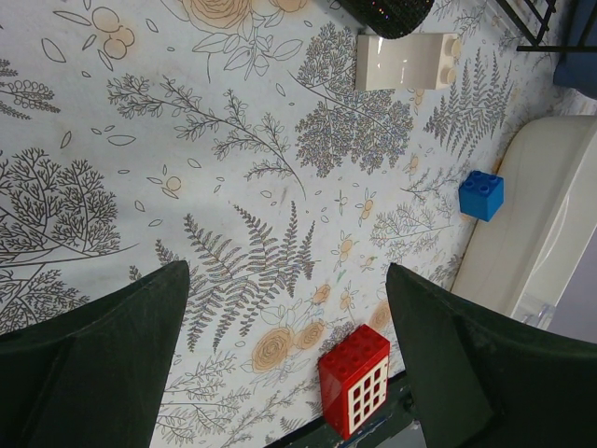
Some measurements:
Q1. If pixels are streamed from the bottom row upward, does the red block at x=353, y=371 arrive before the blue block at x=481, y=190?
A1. yes

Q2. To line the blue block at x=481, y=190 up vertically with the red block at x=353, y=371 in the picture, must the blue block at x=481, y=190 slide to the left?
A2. yes

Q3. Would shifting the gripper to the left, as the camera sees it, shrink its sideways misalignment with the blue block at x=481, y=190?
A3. no

